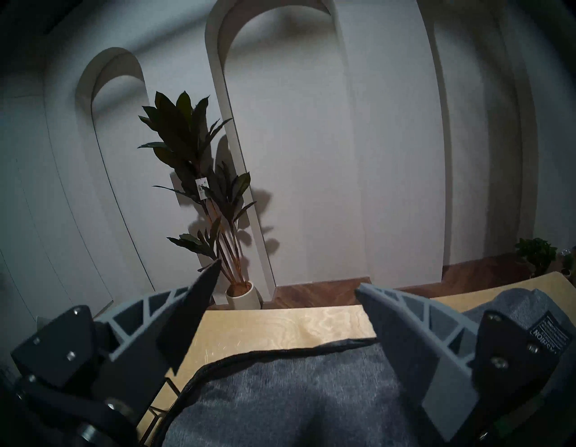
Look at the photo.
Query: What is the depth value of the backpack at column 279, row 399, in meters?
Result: 0.201 meters
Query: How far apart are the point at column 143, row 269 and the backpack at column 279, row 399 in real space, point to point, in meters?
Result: 2.329 meters
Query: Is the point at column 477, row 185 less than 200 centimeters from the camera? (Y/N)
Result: Y
